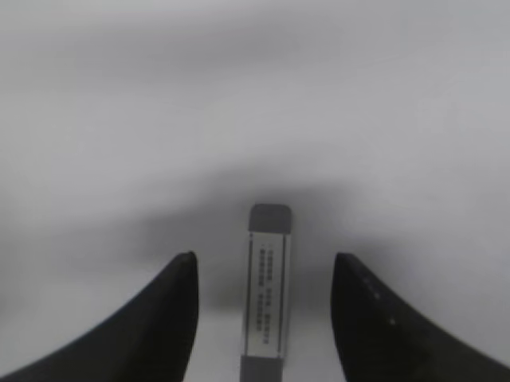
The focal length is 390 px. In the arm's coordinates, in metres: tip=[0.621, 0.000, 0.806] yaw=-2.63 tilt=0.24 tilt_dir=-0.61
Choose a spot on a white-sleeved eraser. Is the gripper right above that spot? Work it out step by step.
White-sleeved eraser: at (268, 298)
Where the gripper would land: (268, 268)
Error right in the picture: about 0.000 m
Error up in the picture: about -0.010 m
Picture right, in the arm's axes = (cos(yaw), sin(yaw)) = (cos(-2.63), sin(-2.63)) = (-0.872, -0.490)
Picture up, in the arm's axes = (-sin(yaw), cos(yaw)) = (0.490, -0.872)
Move = error right * picture right + error up * picture up = 0.000 * (-0.872, -0.490) + (-0.010) * (0.490, -0.872) = (-0.005, 0.009) m
New position = tip + move = (0.621, 0.000) + (-0.005, 0.009) = (0.616, 0.009) m
Length of the move = sqrt((-0.005)^2 + 0.009^2) = 0.010 m
Lined up (within 0.02 m)? 0.010 < 0.02, so yes
